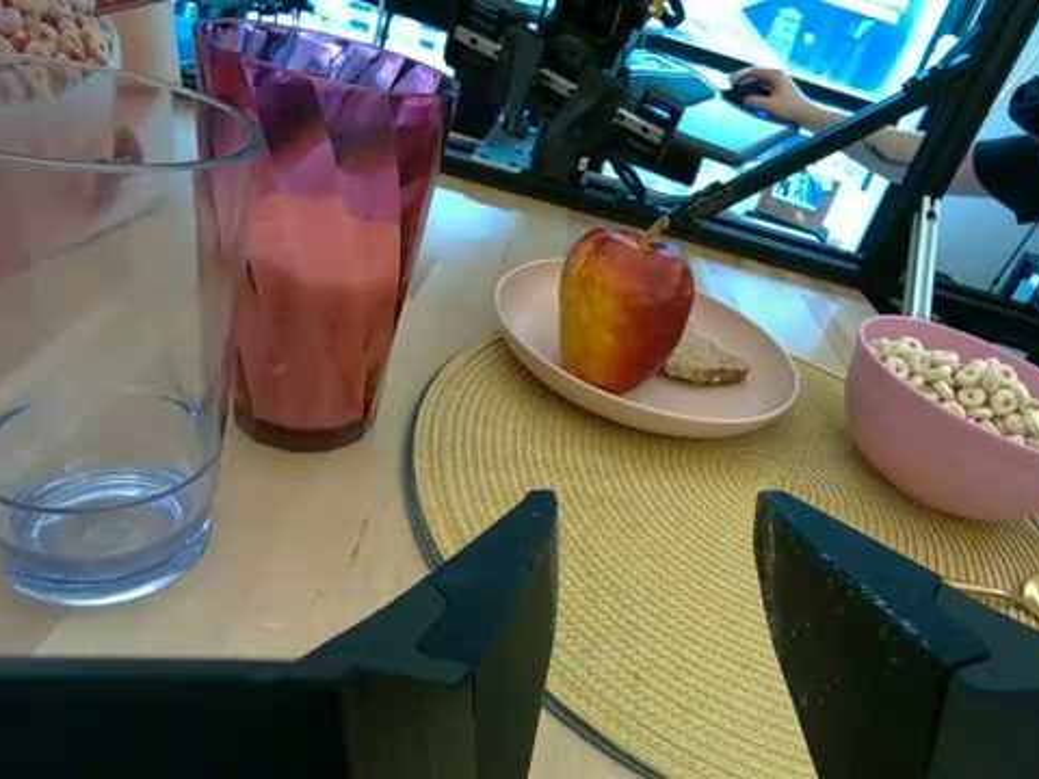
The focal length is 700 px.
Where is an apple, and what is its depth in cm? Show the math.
Pixel: (624, 278)
Edges: (561, 306), (691, 306)
Size in the image = 691 - 561 = 130 px
True size ≈ 7.1 cm
Distance from the camera = focal length · true size / size in the image = 700 · 7.1 / 130 = 38.2 cm
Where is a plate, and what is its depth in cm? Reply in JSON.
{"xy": [678, 410], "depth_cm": 41.6}
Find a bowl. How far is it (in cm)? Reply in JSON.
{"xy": [981, 477], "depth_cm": 38.5}
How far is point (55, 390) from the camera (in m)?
0.178
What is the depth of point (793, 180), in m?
0.793
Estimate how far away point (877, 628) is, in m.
0.069
